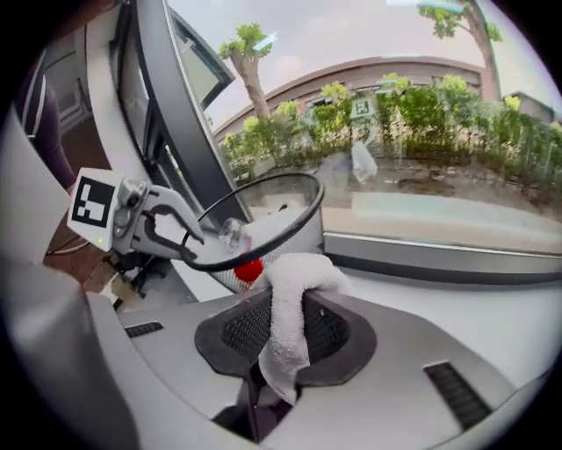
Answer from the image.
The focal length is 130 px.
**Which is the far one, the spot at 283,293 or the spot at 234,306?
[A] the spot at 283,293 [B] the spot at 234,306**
[A] the spot at 283,293

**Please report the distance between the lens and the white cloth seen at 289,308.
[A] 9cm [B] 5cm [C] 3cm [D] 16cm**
[A] 9cm

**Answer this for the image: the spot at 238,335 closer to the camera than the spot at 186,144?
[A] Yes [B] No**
[A] Yes

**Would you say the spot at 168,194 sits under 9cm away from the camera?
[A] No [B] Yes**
[A] No

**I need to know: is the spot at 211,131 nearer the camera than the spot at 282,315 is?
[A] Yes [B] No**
[B] No

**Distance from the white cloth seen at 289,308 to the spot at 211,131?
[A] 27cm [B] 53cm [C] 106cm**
[B] 53cm

